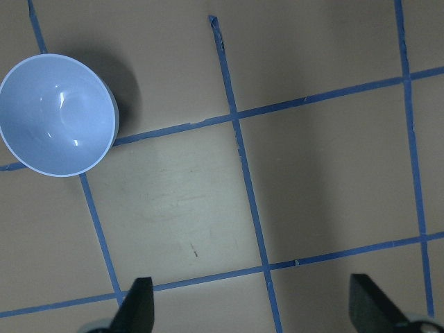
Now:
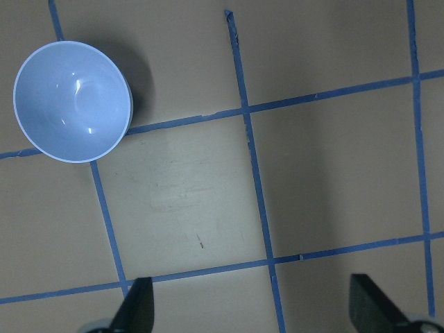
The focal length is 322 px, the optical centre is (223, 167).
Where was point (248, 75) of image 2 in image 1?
[235, 81]
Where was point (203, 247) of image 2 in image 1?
[197, 255]
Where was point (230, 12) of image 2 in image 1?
[214, 18]
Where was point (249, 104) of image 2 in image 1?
[238, 110]
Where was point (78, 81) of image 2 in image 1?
[62, 93]
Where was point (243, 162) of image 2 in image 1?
[234, 169]
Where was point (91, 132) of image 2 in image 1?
[77, 145]
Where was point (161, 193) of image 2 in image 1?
[152, 203]
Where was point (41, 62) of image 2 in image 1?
[22, 76]
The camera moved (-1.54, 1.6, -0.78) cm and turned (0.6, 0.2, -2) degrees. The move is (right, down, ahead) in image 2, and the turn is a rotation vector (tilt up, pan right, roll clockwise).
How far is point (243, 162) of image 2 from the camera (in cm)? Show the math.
Same point in image 1: (234, 169)
Lens distortion: small
With the camera's turn undone = (234, 169) rotated by (-0.6, -0.2, 2) degrees = (233, 173)
Disparity in y = 173 − 162 = 11 px
Pixels from centre = 173 − 167 = 6 px
Depth = (focal length × move down − pixels from centre × move ahead) / disparity = (322 × 1.6 − 6 × (-0.78)) / 11 = (515.2 − (-4.68)) / 11 = 519.88 / 11 = 47.3 cm
